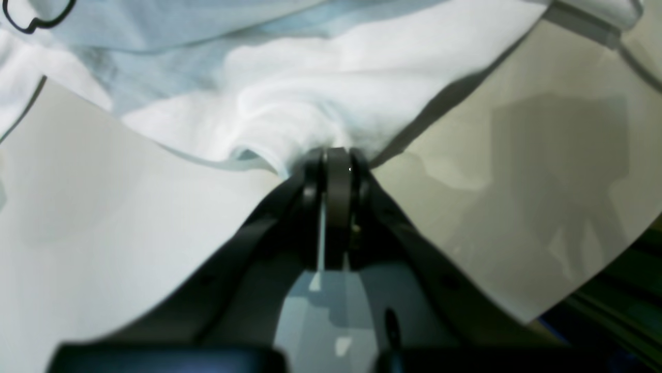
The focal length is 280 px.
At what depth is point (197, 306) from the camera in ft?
0.18

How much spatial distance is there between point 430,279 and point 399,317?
18 millimetres

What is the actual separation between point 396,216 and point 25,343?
0.22 m

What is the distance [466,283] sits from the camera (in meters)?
0.06

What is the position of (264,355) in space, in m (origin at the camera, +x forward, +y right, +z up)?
(0.039, -0.010, -0.023)

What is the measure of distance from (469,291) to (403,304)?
0.057 ft

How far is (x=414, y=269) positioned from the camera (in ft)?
0.21

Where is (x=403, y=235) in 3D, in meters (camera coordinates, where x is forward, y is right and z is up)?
(0.073, 0.017, -0.012)

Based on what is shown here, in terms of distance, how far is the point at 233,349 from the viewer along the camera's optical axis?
0.127 ft

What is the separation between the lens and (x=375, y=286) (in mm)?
88

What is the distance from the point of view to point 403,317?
2.77 inches

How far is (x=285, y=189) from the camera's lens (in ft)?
0.30

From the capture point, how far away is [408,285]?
0.218 ft

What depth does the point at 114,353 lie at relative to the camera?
1.50 inches

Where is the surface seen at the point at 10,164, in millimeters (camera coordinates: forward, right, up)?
(139, -165, 13)
